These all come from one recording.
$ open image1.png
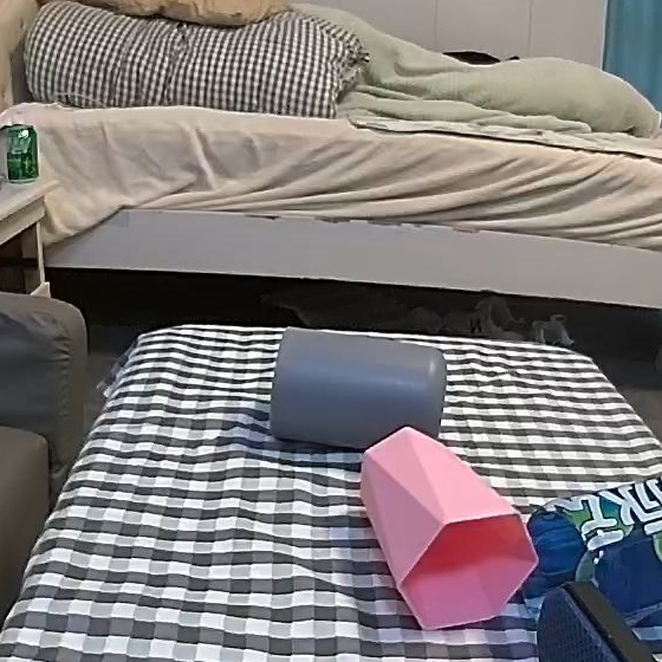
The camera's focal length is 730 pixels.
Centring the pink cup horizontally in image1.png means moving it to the left.
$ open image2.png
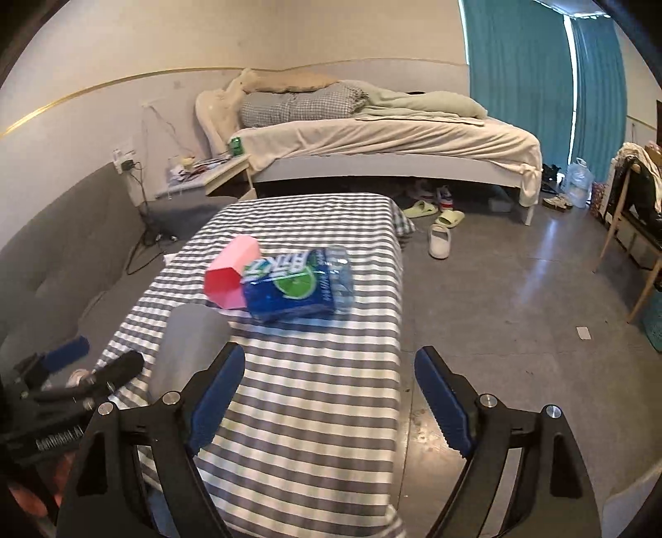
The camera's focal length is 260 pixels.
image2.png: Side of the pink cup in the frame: left.
